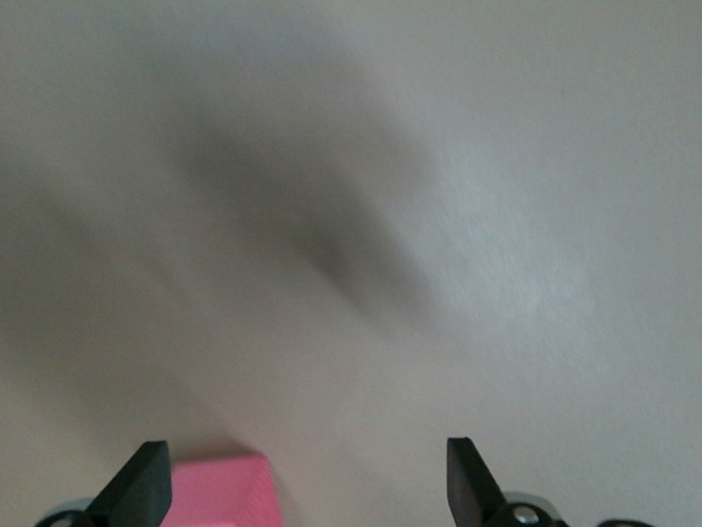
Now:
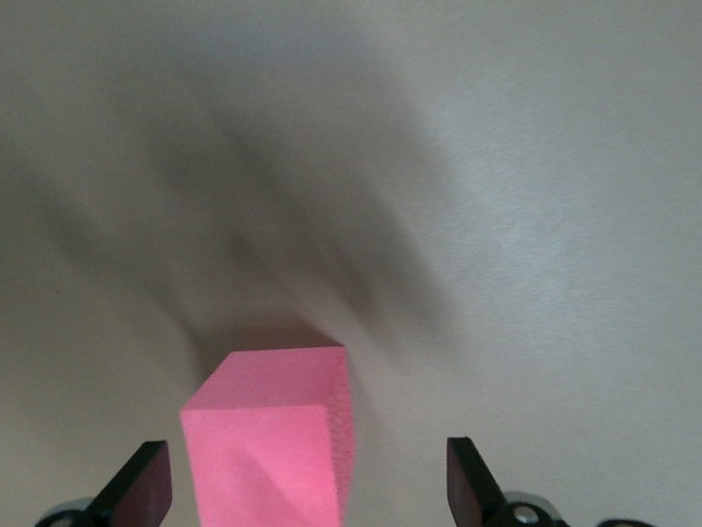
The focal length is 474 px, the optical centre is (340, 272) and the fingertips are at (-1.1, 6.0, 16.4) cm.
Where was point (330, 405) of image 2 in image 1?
[243, 519]
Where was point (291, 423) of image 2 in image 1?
out of view
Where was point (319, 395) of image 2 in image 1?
[233, 512]
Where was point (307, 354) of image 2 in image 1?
[229, 467]
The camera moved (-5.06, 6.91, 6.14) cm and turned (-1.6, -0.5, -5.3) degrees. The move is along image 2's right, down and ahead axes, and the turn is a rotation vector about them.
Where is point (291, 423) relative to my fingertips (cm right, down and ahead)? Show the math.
Match in image 1: out of view, so can't triangulate
Depth ≈ 18.3 cm
Right of the camera = (x - centre x) * depth / focal length = (291 - 340) * 18.3 / 474 = -1.9 cm
Down from the camera = (y - centre y) * depth / focal length = (423 - 272) * 18.3 / 474 = 5.8 cm
From the fingertips = (right, down, depth) - fingertips = (-1.9, 5.8, 18.3) - (-1.1, 6.0, 16.4) = (-0.8, -0.2, 1.9) cm
Is that point where the fingertips would close? no
